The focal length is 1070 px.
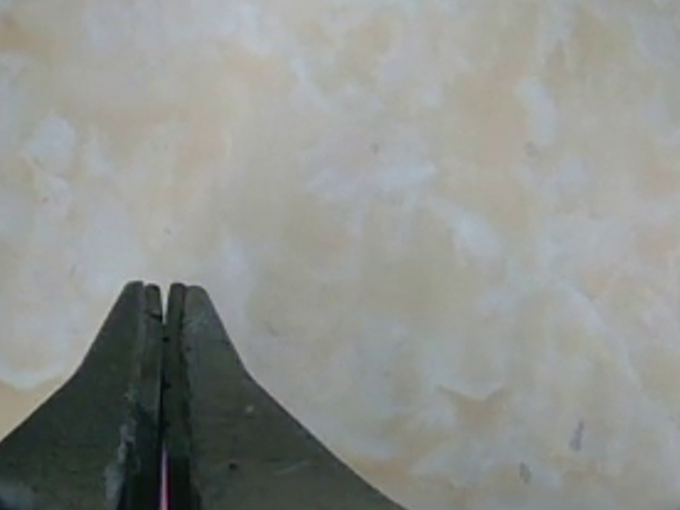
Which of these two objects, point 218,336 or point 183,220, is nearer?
point 218,336

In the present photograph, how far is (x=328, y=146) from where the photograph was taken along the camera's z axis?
0.342 m

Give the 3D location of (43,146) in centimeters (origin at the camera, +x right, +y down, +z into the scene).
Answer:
(-8.4, -3.1, 29.3)

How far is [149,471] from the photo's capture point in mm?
89

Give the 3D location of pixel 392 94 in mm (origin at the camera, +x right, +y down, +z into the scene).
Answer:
(16, -53, 358)

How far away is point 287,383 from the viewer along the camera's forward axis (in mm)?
322

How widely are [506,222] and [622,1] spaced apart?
0.109 meters

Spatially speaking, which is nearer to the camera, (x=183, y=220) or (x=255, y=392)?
(x=255, y=392)

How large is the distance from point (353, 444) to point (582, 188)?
0.429 feet

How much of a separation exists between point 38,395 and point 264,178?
96 millimetres

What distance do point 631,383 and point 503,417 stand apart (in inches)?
2.24

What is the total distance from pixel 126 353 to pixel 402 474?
0.234 m

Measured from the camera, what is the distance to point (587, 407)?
380 millimetres

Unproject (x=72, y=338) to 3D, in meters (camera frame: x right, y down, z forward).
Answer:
(-0.074, 0.023, 0.290)

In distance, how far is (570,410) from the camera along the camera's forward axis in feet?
1.235

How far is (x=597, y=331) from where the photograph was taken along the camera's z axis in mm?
388

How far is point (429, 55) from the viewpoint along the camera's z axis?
1.210 ft

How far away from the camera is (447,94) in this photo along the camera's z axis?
36.9 centimetres

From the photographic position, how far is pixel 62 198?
29.4 centimetres
